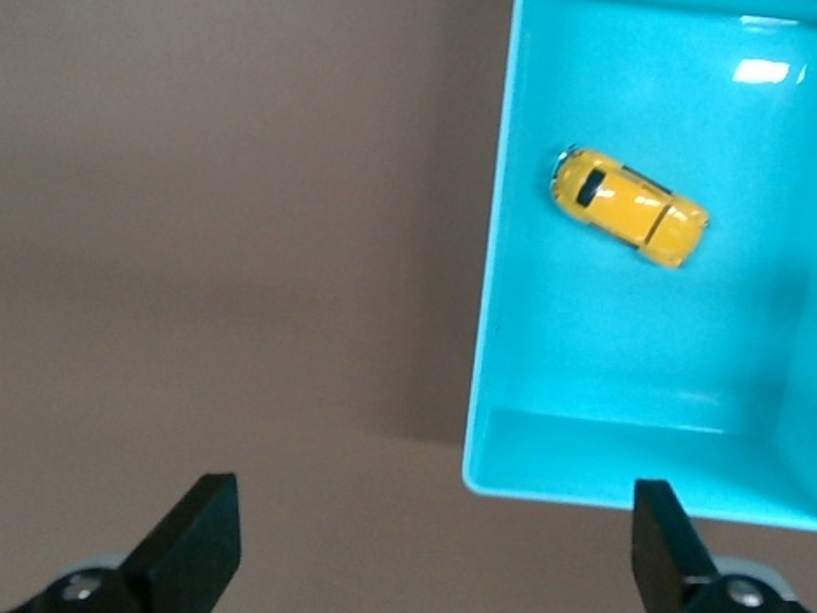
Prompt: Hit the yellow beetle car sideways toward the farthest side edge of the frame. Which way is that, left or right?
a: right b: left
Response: b

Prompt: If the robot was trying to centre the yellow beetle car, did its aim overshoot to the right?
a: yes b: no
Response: b

